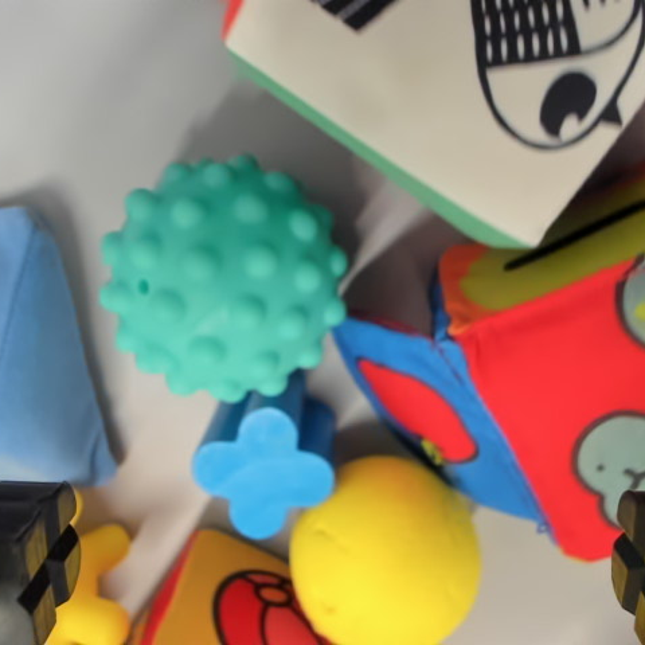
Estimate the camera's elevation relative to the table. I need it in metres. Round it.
0.22 metres.
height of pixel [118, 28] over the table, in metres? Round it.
0.00 metres.
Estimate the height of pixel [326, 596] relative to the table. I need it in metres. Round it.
0.05 metres.
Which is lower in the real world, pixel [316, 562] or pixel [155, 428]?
Pixel [155, 428].
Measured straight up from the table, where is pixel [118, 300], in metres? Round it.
0.06 metres.
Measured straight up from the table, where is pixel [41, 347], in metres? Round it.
0.03 metres.
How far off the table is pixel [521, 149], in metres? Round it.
0.08 metres.
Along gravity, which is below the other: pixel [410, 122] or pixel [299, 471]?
Pixel [299, 471].
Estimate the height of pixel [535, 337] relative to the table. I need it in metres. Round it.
0.08 metres.
